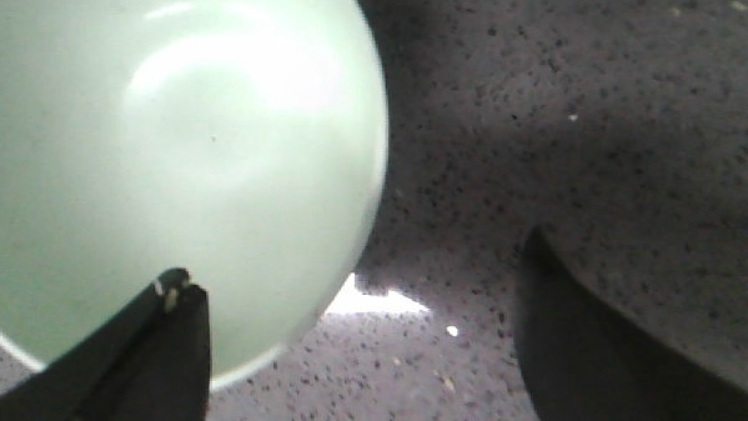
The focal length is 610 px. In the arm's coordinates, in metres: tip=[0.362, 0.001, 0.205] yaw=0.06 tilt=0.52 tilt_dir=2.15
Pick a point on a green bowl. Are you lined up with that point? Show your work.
Green bowl: at (155, 124)
Spot straight below the gripper: (423, 260)
Gap right in the picture ≈ -0.091 m
Gap up in the picture ≈ 0.049 m
Picture right, in the arm's axes = (cos(yaw), sin(yaw)) = (cos(0.06), sin(0.06)) = (0.998, 0.060)
Picture up, in the arm's axes = (-sin(yaw), cos(yaw)) = (-0.060, 0.998)
Move = gap right × picture right + gap up × picture up = -0.091 × (0.998, 0.060) + 0.049 × (-0.060, 0.998) = (-0.094, 0.043) m
Target = tip + move = (0.362, 0.001) + (-0.094, 0.043) = (0.268, 0.044) m
Length of the move = √((-0.094)² + 0.043²) = 0.103 m
Lined up (within 0.02 m)? 0.103 ≥ 0.02, so no
